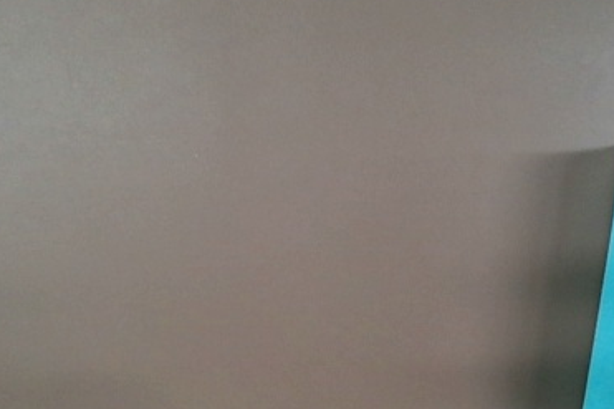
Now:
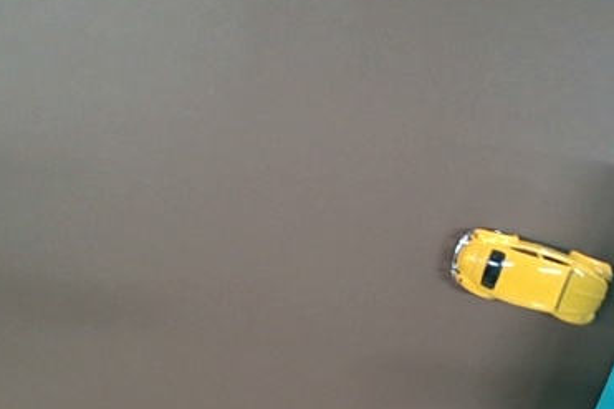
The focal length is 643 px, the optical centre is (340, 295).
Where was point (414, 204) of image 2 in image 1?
[389, 222]
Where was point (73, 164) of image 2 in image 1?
[86, 244]
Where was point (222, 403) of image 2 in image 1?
out of view
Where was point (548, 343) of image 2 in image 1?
[535, 323]
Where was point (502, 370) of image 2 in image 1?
[499, 356]
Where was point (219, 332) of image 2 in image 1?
[238, 368]
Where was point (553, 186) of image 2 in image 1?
[508, 182]
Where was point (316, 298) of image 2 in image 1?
[319, 322]
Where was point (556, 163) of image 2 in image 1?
[506, 162]
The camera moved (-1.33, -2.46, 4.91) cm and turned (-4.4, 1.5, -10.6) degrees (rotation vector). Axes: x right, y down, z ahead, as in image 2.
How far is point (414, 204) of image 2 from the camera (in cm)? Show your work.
In image 1: (389, 222)
Lens distortion: small
Corrected for the turn = (389, 222) rotated by (4.4, -1.5, 10.6) degrees = (390, 181)
Parallax in x = 390 - 414 = -24 px
Pixels from centre = 390 - 340 = 50 px
Depth = (focal length * move right - pixels from centre * move ahead) / parallax = (643 * (-1.33) - 50 * 4.91) / (-24) = (-855.19 - 245.5) / (-24) = -1100.69 / (-24) = 45.9 cm
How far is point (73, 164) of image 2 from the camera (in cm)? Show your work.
In image 1: (86, 244)
Lens distortion: small
Corrected for the turn = (86, 244) rotated by (4.4, -1.5, 10.6) degrees = (82, 145)
Parallax in y = 145 - 164 = -19 px
Pixels from centre = 145 - 295 = -150 px
Depth = (focal length * move down - pixels from centre * move ahead) / parallax = (643 * (-2.46) - (-150) * 4.91) / (-19) = (-1581.78 - (-736.5)) / (-19) = -845.28 / (-19) = 44.5 cm
